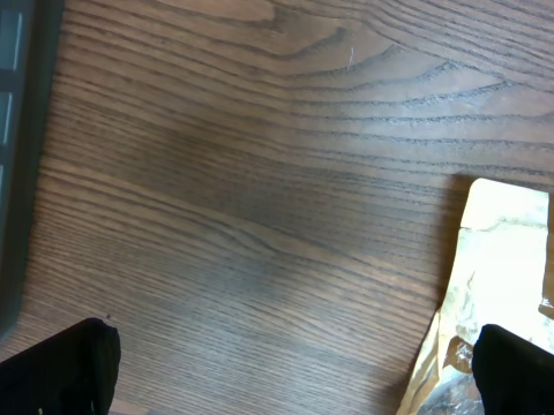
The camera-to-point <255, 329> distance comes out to 25.4 cm.
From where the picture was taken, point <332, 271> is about 23.8 cm away.
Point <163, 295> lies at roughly 25.5 cm from the camera.
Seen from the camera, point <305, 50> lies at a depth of 21.0 cm.
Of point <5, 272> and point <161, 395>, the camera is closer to point <5, 272>.
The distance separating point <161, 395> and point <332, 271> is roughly 15.8 cm.
